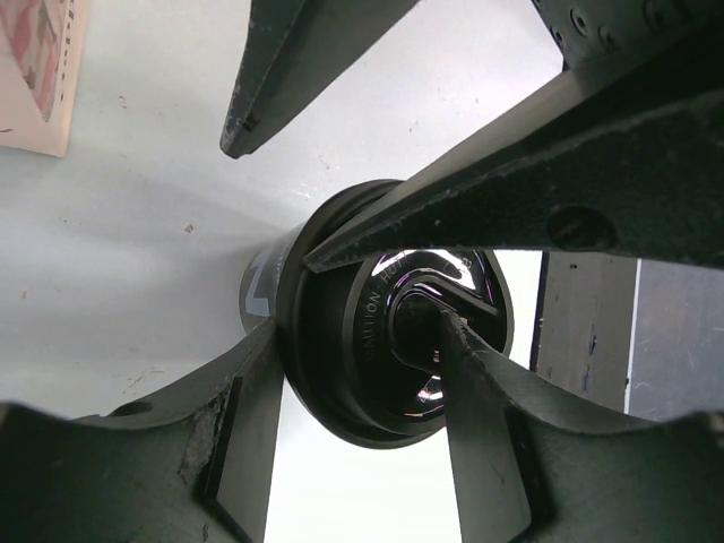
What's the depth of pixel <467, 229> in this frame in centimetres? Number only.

7.4

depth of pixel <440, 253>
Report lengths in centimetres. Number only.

14.7

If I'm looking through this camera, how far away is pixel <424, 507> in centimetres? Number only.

27.1

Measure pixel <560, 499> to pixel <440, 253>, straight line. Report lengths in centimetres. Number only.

9.4

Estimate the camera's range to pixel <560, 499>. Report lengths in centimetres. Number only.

6.0

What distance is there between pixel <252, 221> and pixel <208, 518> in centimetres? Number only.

16.2

